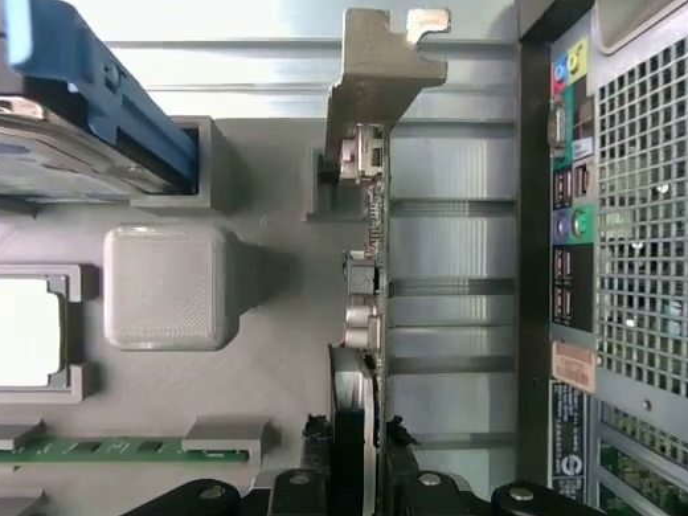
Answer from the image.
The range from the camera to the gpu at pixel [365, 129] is 145 mm.
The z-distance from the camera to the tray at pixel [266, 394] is 257 mm.
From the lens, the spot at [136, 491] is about 251 mm away.
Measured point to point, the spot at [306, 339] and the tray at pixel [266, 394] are 34 mm apart.
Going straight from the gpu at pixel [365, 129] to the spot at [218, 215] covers 120 mm.
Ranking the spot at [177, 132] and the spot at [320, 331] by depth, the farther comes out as the spot at [320, 331].
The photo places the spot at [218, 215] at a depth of 245 mm.
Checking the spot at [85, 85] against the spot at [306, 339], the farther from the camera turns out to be the spot at [306, 339].
